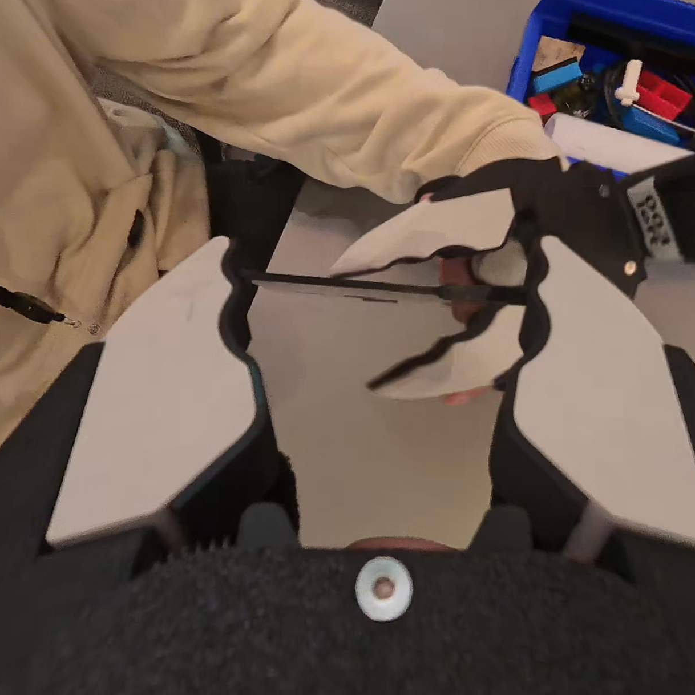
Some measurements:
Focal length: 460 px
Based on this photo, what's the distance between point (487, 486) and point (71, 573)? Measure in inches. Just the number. 16.6
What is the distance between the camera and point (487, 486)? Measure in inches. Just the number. 17.3
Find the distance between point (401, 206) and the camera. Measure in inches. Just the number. 18.4
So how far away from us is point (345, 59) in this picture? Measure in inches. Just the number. 11.8
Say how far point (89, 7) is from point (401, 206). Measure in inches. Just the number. 11.9
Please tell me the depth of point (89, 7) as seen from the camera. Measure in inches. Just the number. 12.1
